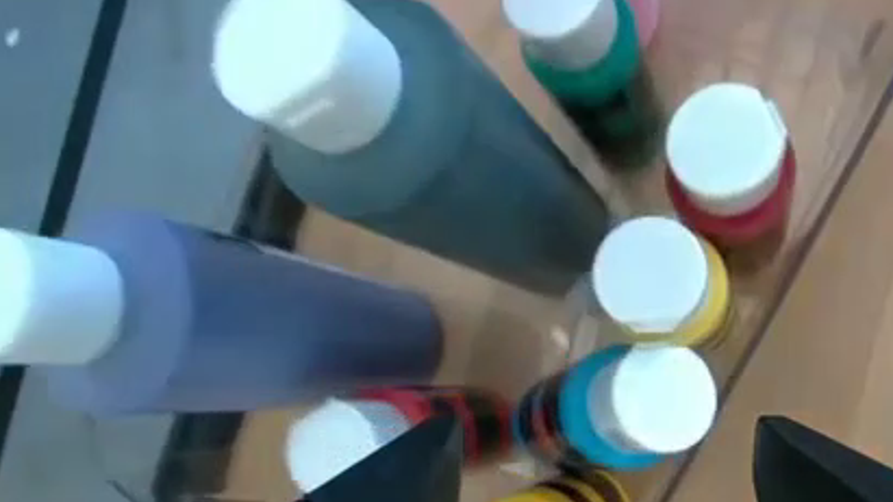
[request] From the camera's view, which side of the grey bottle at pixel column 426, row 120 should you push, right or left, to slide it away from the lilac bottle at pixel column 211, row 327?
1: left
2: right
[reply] 1
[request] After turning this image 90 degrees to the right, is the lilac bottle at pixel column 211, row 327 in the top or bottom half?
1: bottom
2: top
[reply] 2
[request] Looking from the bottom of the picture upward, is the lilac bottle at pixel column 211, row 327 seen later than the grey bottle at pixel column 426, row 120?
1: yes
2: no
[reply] 2
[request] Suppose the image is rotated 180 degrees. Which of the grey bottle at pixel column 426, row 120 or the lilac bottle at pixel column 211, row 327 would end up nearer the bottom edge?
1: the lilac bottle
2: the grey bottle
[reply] 2
